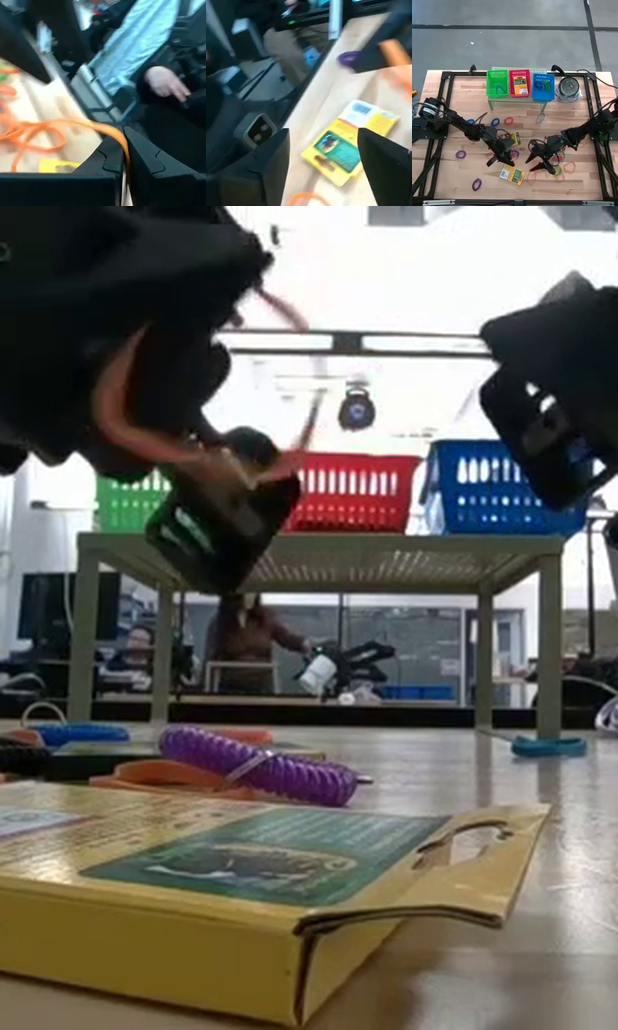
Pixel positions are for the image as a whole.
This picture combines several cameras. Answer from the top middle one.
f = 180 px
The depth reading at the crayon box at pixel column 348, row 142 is 9.3 in.
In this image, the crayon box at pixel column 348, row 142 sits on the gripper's right.
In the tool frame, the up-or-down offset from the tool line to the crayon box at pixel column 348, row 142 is 2.9 in down.
